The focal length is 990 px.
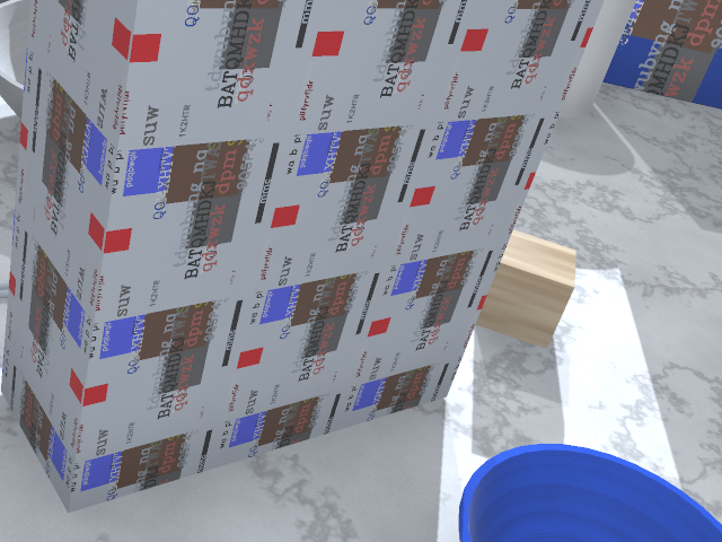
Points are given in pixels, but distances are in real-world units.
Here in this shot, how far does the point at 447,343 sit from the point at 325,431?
2.17 inches

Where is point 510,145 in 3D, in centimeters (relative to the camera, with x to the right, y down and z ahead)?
(4.7, -4.0, 31.7)

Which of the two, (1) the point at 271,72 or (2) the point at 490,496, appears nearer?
(1) the point at 271,72

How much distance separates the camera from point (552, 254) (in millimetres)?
436

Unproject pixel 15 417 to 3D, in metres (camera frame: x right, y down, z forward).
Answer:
(-0.113, 0.048, 0.320)

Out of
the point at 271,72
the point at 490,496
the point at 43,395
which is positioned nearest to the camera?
the point at 271,72

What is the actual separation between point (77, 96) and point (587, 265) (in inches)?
12.80

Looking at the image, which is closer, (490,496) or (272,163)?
(272,163)

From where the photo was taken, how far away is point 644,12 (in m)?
0.73

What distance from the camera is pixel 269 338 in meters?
0.30

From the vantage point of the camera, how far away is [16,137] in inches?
18.44

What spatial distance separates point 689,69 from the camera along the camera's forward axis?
752mm

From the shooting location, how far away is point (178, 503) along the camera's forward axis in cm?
30.8

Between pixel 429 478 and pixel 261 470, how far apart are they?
60mm

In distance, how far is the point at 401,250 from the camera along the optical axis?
0.32m

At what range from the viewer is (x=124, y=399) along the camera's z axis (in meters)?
0.28

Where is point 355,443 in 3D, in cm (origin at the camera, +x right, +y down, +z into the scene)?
(-0.2, 6.1, 35.2)

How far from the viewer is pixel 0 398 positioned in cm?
32.5

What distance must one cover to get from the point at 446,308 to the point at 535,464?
6.1cm

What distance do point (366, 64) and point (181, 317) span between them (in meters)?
0.09

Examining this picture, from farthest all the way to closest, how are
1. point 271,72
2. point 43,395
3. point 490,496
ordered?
point 490,496 → point 43,395 → point 271,72

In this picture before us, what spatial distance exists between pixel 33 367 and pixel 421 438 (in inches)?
5.58
